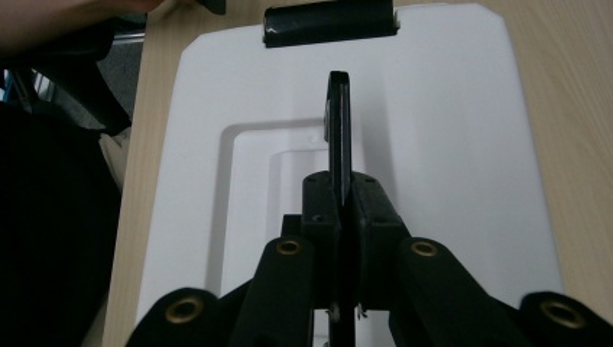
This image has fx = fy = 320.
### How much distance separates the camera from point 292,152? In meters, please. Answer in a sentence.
Measured from the camera, point 292,152 is 0.142m away.

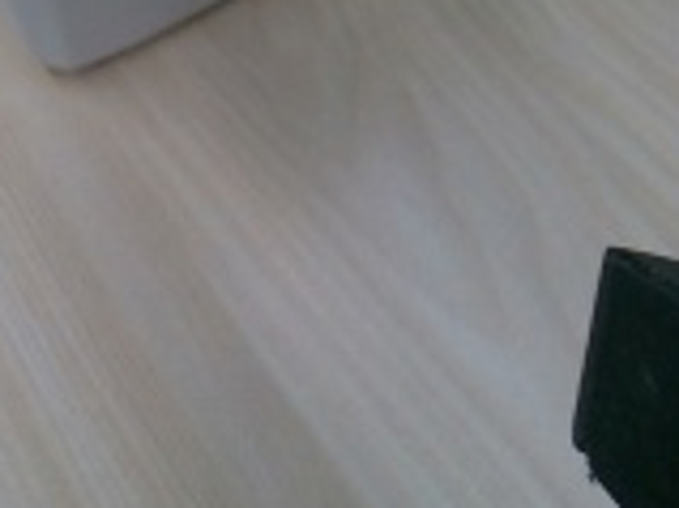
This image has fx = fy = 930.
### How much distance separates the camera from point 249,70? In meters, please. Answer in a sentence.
Measured from the camera, point 249,70 is 0.249m away.

